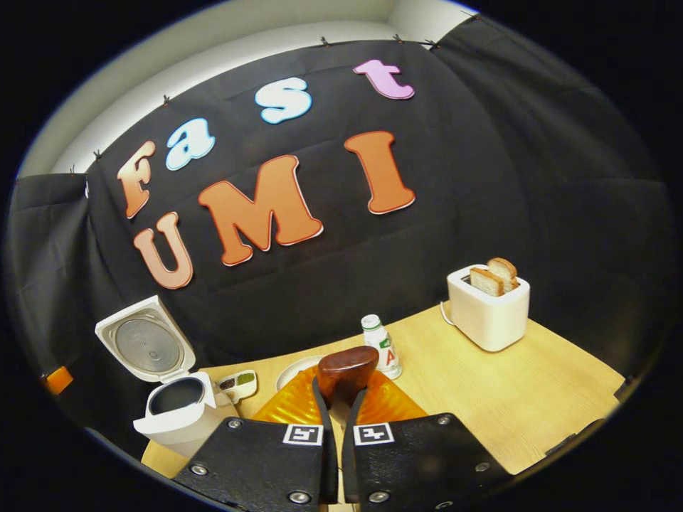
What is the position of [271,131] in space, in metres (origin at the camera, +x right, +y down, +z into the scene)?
(-0.242, -0.500, 0.664)

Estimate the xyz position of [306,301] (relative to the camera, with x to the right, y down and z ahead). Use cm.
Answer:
(-12.3, 18.3, 78.0)

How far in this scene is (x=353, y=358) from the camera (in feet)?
0.336

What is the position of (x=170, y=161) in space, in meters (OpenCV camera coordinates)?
(-0.680, -0.437, 0.647)

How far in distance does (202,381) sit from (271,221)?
0.584m

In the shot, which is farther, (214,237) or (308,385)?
(214,237)

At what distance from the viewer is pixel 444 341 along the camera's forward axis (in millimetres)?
516

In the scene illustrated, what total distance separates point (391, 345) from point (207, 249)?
2.290ft

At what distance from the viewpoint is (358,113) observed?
67.4 centimetres

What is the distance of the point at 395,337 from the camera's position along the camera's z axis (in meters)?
0.631

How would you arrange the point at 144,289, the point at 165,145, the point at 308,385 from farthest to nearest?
the point at 144,289 → the point at 165,145 → the point at 308,385

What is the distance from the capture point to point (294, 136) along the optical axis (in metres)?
0.676

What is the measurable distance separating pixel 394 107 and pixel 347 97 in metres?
0.180

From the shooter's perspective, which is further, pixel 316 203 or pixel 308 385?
pixel 316 203

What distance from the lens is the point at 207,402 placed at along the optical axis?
31.5 centimetres

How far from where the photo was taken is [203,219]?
27.50 inches

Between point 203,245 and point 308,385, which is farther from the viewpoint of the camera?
point 203,245

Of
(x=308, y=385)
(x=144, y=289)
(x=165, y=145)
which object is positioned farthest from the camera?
(x=144, y=289)

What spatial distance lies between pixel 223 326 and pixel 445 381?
0.811m

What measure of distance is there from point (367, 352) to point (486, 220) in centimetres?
89.4

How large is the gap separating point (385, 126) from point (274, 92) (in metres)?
0.455

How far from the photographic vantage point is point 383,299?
31.51 inches

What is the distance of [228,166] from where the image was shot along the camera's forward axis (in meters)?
0.672
